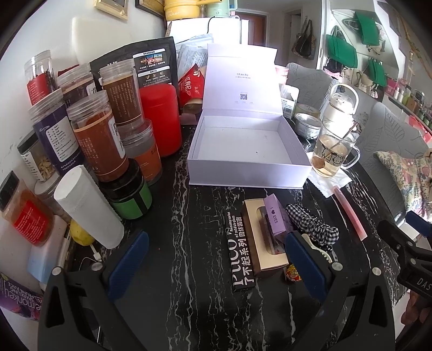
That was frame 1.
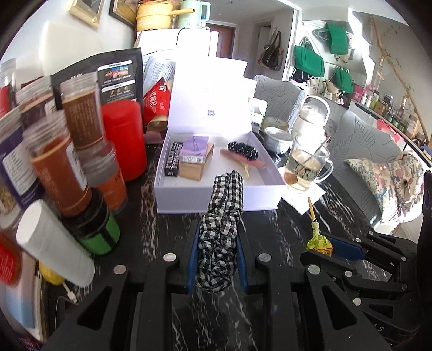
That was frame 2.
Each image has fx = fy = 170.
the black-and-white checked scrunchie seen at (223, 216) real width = 0.025 m
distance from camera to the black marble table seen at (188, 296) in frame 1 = 0.175 m
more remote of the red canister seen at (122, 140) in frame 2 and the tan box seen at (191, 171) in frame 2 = The tan box
